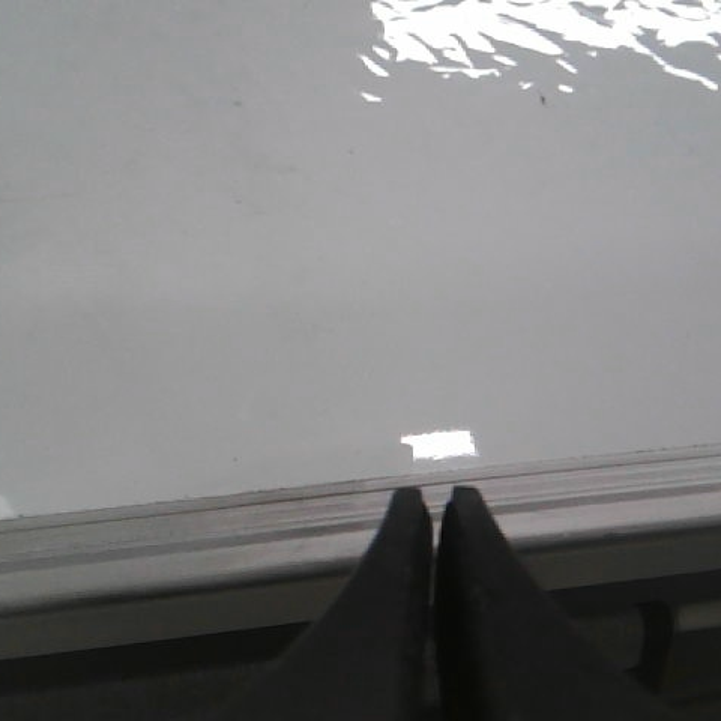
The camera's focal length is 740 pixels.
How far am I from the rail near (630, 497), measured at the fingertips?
8.3 cm
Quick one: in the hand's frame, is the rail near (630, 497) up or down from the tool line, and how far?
3.1 cm down
